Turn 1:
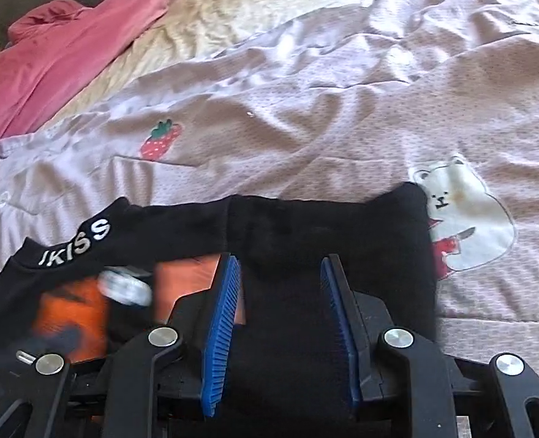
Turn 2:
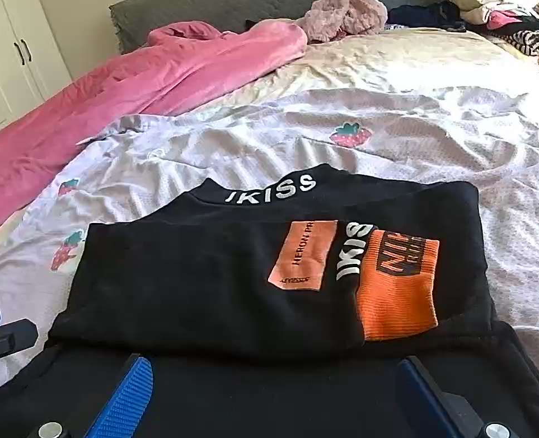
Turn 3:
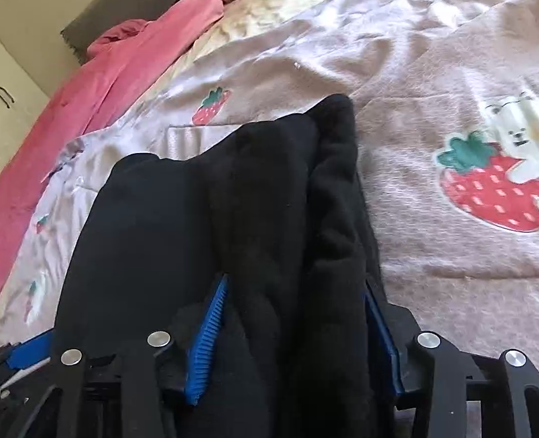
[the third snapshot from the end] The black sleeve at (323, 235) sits 0.238 m from the camera.
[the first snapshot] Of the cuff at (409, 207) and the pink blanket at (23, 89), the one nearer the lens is the cuff.
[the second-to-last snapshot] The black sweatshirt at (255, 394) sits 0.181 m from the camera.
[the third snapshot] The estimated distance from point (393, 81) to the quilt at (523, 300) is 0.163 m.
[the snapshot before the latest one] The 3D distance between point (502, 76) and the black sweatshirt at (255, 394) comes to 0.848 m.
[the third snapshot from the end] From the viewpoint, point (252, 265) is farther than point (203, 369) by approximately 0.167 m.
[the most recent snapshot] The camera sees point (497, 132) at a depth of 0.128 m.
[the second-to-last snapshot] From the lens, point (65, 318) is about 0.265 m away.
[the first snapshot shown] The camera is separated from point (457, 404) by 0.069 m.
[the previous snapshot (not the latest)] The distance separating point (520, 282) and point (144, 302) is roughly 0.289 m.
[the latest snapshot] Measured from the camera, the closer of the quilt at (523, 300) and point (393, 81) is the quilt at (523, 300).
